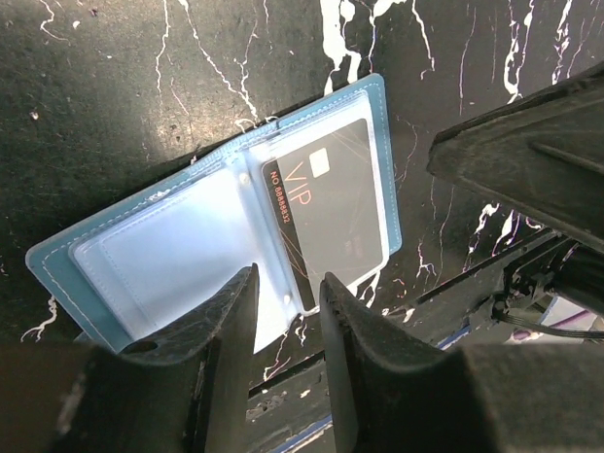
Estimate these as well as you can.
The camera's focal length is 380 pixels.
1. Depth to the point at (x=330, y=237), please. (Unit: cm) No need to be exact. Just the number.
18
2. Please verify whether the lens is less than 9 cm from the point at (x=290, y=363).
No
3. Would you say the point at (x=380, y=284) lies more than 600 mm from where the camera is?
No
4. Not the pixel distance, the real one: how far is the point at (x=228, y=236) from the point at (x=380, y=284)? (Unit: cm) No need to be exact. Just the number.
12
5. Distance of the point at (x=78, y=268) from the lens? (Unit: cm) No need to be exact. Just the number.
13
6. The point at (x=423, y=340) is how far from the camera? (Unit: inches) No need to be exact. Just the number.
12
